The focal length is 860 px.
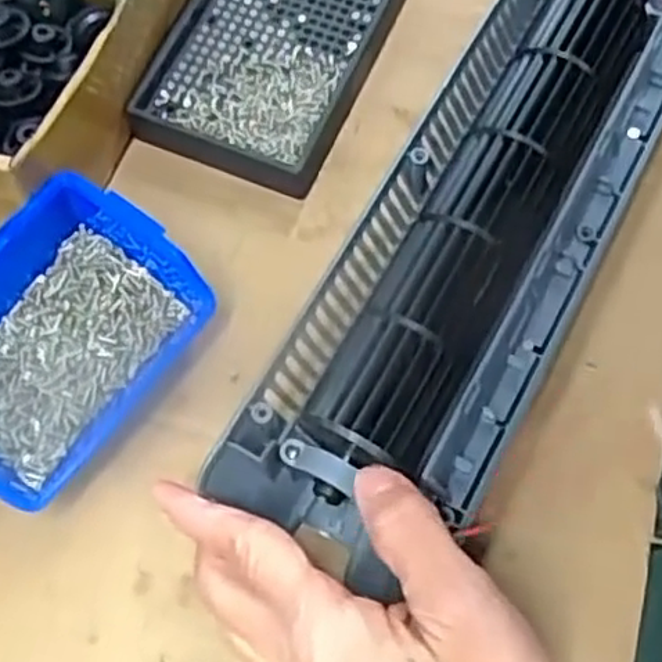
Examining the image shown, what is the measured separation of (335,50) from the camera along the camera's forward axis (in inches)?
15.61

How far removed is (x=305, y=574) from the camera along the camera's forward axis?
27.1 centimetres

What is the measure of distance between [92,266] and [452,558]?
19.1 cm

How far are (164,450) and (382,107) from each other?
188 mm

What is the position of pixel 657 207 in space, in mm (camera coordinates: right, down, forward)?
(143, -55, 376)

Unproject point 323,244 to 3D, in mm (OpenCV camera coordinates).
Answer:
(-4, -40, 381)

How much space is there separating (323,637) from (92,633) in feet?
0.36

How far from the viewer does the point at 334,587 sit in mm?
268

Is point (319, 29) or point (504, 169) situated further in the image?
point (319, 29)

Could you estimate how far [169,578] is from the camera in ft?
1.09

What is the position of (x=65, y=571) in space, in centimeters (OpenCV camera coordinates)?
(-10.0, 8.8, 33.4)

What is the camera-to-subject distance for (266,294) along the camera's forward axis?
37.2 cm

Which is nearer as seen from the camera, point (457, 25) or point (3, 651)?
point (3, 651)

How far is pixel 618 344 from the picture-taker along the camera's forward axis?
1.171 feet

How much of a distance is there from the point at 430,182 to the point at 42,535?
209 millimetres

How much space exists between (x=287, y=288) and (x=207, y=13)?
147mm

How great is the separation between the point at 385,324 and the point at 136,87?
177mm

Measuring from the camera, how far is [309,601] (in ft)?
0.87

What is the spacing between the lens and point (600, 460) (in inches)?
13.46

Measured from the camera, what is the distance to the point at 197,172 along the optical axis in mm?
394
